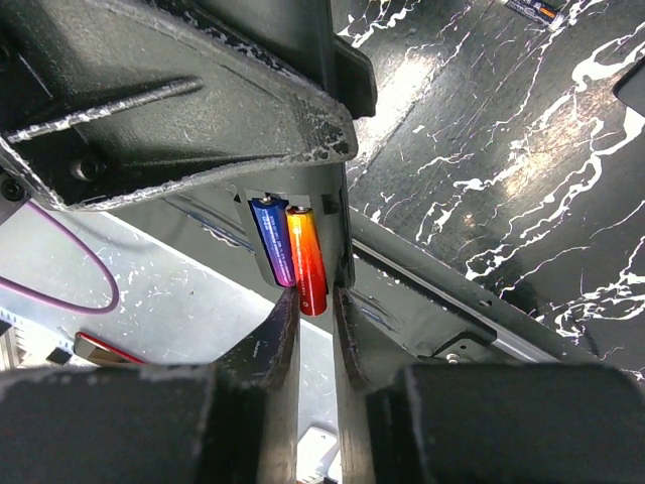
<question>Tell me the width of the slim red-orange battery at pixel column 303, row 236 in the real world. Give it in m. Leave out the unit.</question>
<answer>0.010</answer>
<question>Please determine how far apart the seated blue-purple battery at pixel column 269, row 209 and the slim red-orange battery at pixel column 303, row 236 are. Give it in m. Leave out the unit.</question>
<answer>0.014</answer>
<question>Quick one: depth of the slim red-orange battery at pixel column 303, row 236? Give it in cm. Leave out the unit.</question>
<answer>12.7</answer>
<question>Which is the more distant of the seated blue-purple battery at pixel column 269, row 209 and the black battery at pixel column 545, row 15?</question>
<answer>black battery</answer>
